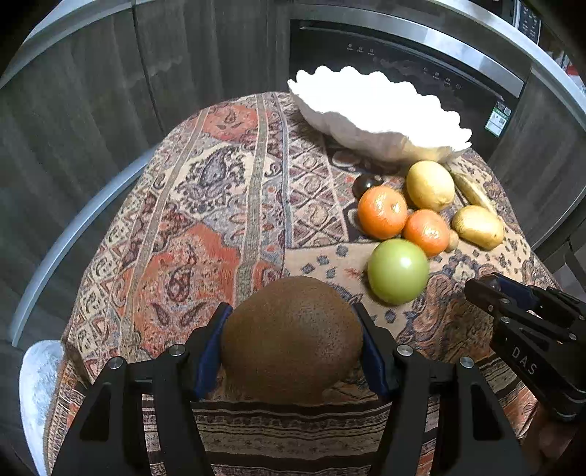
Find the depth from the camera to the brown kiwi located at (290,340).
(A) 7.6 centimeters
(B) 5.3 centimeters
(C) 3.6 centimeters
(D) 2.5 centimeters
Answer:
(A)
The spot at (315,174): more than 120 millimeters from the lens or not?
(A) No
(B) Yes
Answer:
(B)
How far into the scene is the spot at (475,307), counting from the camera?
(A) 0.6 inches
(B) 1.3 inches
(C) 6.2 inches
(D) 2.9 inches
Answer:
(C)
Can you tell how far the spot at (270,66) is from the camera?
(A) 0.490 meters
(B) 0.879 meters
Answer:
(A)
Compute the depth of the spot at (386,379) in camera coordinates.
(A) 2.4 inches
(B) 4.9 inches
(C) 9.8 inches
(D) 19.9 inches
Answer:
(A)
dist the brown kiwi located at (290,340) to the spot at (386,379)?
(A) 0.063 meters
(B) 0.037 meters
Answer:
(B)
